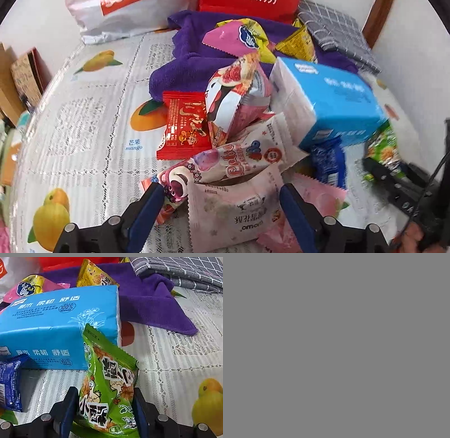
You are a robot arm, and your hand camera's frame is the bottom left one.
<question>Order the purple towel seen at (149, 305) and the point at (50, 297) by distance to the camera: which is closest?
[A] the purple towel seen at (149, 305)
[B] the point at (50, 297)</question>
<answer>[B] the point at (50, 297)</answer>
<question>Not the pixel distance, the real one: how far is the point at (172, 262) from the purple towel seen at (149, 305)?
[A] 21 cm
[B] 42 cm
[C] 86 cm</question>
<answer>[A] 21 cm</answer>
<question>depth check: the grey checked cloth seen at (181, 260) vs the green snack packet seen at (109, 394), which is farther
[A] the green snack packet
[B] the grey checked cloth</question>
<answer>[B] the grey checked cloth</answer>
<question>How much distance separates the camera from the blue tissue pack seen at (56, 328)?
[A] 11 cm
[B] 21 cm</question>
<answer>[A] 11 cm</answer>
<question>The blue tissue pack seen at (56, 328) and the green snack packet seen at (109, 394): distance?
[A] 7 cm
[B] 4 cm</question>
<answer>[A] 7 cm</answer>
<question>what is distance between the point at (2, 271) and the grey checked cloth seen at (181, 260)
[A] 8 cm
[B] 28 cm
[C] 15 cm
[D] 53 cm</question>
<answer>[D] 53 cm</answer>
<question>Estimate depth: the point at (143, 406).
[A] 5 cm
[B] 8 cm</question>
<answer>[B] 8 cm</answer>
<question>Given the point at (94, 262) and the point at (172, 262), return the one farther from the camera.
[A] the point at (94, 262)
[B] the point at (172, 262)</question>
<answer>[A] the point at (94, 262)</answer>
